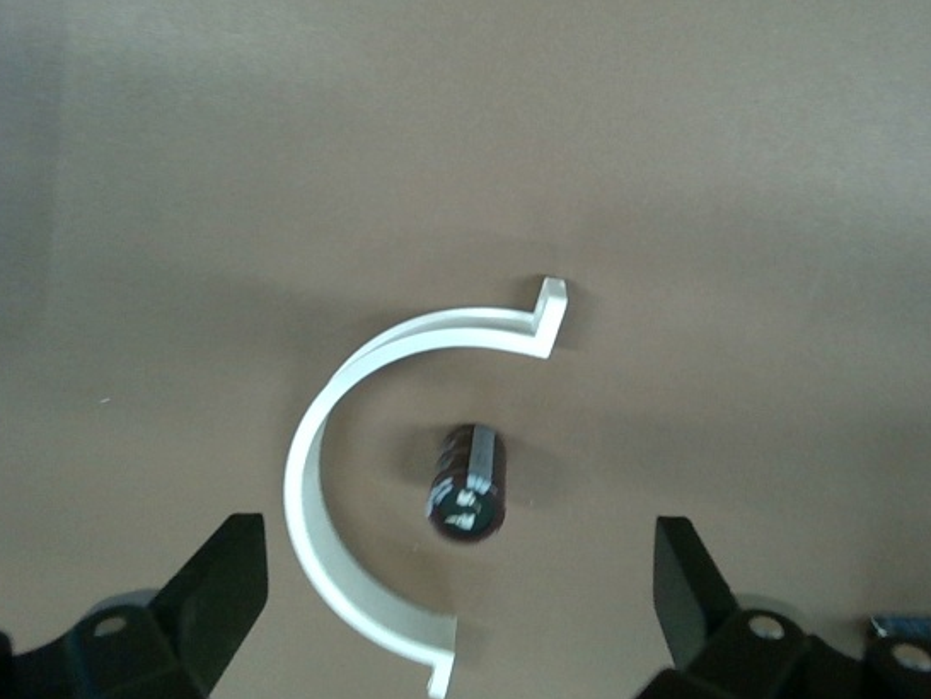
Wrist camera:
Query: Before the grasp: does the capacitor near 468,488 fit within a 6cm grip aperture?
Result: Yep
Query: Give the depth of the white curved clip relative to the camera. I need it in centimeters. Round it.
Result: Roughly 30cm
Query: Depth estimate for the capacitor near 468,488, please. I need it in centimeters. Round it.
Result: Roughly 24cm
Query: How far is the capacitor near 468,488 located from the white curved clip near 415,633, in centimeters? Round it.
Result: Roughly 10cm
